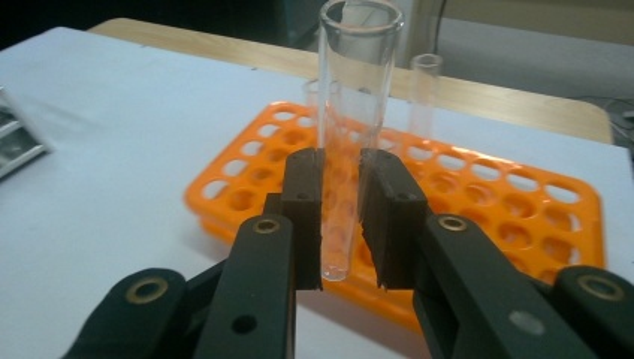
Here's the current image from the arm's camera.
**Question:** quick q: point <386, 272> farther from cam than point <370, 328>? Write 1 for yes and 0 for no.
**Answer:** 0

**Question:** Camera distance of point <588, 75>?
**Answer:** 1.550 meters.

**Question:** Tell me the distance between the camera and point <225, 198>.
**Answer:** 0.212 meters.

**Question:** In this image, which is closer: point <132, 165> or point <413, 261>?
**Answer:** Point <413, 261>.

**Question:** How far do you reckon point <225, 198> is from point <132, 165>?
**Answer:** 0.153 meters.

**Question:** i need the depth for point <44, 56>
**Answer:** 0.478 meters.

